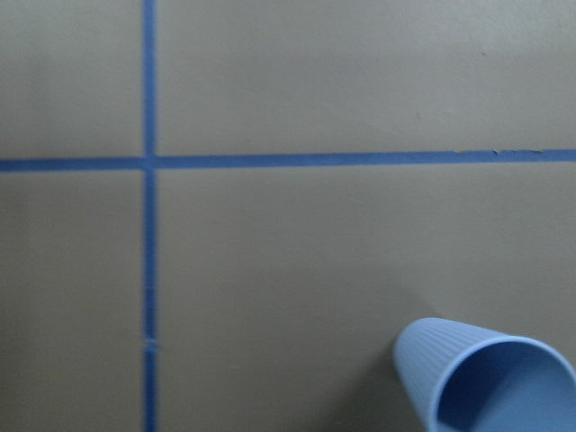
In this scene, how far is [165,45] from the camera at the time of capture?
1.042 feet

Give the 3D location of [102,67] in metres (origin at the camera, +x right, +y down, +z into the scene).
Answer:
(-0.140, -0.114, 0.315)

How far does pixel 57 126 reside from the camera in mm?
312

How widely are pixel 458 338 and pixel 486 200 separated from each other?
0.131m

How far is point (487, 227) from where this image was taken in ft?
1.069

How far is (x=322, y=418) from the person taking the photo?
12.44 inches

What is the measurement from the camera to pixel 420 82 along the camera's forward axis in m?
0.326

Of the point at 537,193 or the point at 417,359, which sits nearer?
the point at 417,359

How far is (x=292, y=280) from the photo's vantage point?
31.8cm

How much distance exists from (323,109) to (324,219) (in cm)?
8.5

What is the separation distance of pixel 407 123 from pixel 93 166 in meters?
0.241

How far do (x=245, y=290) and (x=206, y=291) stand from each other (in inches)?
1.14

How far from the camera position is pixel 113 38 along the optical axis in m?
0.316

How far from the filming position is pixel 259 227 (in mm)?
318

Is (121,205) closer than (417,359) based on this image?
No

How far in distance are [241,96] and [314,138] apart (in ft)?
0.210

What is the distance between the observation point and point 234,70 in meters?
0.320

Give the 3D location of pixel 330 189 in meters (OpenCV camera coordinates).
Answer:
(0.032, -0.022, 0.321)

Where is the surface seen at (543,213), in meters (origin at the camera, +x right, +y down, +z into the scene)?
(0.200, -0.004, 0.328)

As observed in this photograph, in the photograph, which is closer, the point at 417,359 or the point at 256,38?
the point at 417,359

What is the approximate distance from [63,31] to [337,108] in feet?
0.704
